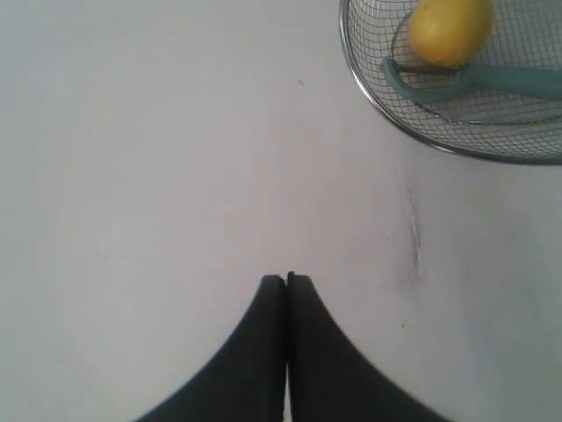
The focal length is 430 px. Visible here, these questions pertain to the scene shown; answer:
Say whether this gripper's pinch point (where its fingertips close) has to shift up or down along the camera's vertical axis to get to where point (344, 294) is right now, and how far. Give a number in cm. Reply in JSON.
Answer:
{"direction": "down", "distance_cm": 4.9}

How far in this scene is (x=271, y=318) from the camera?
9.1 centimetres

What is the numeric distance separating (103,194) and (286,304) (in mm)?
285

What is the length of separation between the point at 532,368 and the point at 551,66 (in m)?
0.239

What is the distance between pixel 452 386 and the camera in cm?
32.6

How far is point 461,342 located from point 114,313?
0.866 feet

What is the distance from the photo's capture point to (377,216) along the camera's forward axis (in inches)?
13.69

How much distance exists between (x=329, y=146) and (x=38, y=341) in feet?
0.879

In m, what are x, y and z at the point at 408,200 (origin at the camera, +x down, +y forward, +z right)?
(0.007, 0.350, 0.105)

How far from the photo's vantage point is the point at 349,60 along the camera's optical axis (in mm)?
294

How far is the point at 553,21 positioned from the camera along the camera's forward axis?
365 mm

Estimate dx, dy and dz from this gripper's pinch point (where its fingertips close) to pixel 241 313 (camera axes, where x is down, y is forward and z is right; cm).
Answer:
(6.1, 21.3, -3.0)

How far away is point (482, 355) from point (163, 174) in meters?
0.283

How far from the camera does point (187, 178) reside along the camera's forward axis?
0.348 m

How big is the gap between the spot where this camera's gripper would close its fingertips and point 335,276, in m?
0.226

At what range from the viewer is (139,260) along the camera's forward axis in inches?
13.23

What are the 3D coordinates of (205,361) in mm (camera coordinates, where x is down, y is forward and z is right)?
(127, 326, -55)

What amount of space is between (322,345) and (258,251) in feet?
0.857

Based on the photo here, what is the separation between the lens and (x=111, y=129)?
1.157ft

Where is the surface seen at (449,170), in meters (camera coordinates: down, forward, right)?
(-0.018, 0.355, 0.139)

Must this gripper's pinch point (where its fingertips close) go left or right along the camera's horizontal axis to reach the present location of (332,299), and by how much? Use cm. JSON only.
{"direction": "right", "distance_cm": 4.0}

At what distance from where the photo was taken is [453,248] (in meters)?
0.344
